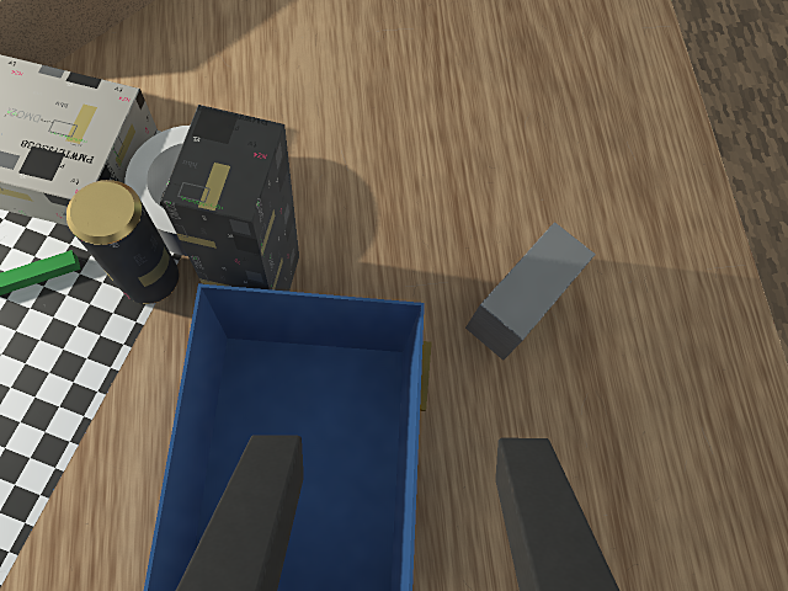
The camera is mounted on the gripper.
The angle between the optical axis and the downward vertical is 21 deg.
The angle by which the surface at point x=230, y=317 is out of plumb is 0 deg.
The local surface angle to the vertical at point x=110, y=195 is 90 deg.
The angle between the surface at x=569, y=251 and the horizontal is 0 deg.
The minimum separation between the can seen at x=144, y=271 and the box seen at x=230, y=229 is 1.7 inches.
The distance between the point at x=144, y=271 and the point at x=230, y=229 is 6.0 inches.
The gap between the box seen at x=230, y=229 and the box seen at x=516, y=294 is 6.6 inches.
